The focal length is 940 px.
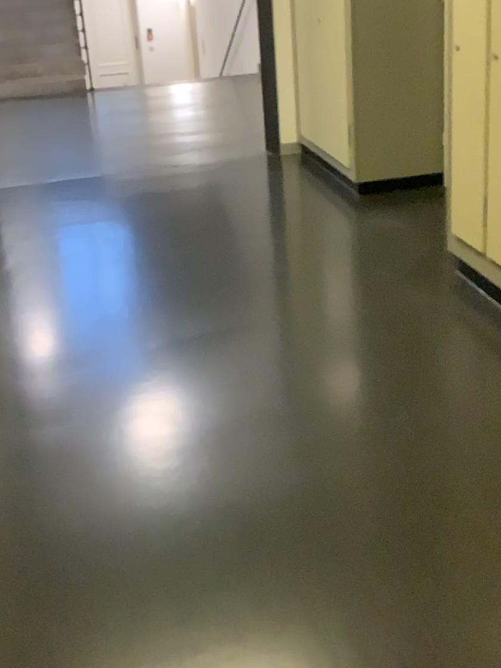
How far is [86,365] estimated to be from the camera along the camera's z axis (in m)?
3.48

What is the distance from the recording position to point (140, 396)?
323 cm

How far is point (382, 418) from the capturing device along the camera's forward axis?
2984 mm

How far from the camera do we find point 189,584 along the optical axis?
2.32m

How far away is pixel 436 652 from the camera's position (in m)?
2.05

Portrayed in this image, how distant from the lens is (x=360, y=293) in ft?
13.0

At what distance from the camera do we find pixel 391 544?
2.40m

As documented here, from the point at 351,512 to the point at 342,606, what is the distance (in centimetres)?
37

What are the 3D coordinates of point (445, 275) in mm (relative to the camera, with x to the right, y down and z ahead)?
(852, -258, 4094)

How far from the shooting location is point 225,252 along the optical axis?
14.9ft

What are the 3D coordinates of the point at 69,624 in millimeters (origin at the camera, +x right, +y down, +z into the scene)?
(-416, 664, 2215)

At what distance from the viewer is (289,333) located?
3.63 m

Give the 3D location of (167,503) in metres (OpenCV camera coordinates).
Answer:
(-0.23, 0.47, 2.64)
